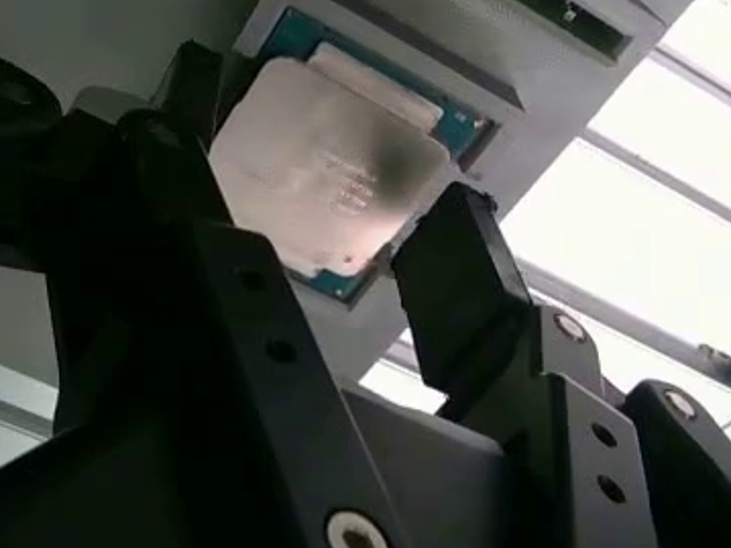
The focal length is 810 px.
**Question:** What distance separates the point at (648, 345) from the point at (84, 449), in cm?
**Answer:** Approximately 18.5 centimeters.

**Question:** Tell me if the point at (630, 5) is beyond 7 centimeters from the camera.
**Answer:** Yep

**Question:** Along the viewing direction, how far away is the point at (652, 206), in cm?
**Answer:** The depth is 19.8 centimeters.

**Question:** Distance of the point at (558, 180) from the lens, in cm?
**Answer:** Maybe 19.1 centimeters.

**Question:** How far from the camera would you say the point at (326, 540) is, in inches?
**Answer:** 2.5 inches.

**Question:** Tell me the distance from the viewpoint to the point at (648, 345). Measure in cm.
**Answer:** It's roughly 22.6 centimeters from the lens.

